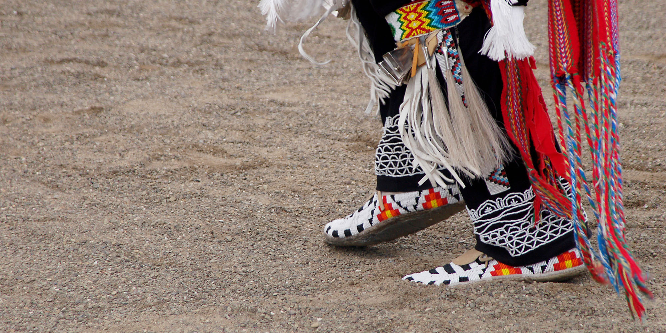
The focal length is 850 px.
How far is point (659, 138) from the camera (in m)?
1.779
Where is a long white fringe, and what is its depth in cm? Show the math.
Location: (424, 132)
Endpoints: (409, 80), (439, 184)
Size in the image = √((439 - 409)² + (184 - 80)²) = 108 px
Actual size ≈ 15.8 cm
Depth = focal length × actual size / size in the image = 850 × 15.8 / 108 = 124.4 cm
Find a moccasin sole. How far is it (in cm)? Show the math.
Location: (397, 226)
Endpoints: (327, 242), (463, 206)
Size in the image = √((463 - 327)² + (242 - 206)²) = 141 px
Actual size ≈ 22.8 cm
Depth = focal length × actual size / size in the image = 850 × 22.8 / 141 = 137.4 cm
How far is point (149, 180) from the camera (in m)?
1.710
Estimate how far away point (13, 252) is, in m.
1.438
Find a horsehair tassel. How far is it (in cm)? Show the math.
Location: (442, 116)
Endpoints: (428, 68), (453, 155)
Size in the image = √((453 - 428)² + (155 - 68)²) = 91 px
Actual size ≈ 13.0 cm
Depth = focal length × actual size / size in the image = 850 × 13.0 / 91 = 121.4 cm
